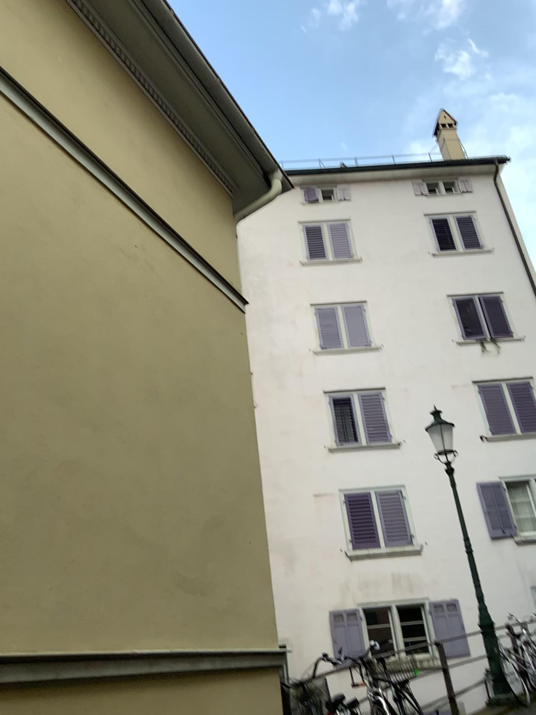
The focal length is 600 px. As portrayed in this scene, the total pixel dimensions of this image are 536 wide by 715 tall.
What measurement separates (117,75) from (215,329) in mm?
2117

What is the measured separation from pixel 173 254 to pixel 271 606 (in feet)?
8.98

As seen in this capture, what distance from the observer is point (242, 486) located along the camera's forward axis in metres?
4.53

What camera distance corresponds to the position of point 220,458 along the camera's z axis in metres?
4.34

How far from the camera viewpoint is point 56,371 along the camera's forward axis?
303 cm

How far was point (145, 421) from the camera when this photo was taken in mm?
3594

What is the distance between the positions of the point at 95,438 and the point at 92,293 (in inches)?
34.9

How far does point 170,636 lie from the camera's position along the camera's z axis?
3.22m

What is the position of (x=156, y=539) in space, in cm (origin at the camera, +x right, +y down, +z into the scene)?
(-63, 103, 335)

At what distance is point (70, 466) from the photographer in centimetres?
291

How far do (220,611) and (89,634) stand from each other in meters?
1.19

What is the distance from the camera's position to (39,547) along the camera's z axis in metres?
2.59

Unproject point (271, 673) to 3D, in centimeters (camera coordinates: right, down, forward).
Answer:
(1, 216, 407)

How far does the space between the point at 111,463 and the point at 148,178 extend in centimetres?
239

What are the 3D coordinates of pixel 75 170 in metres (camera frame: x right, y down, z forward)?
(-1.21, -1.15, 3.72)

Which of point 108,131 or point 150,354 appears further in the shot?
point 108,131

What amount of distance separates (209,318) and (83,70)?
6.60 ft

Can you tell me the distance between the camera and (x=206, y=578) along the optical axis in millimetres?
3689

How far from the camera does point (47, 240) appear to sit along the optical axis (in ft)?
10.8
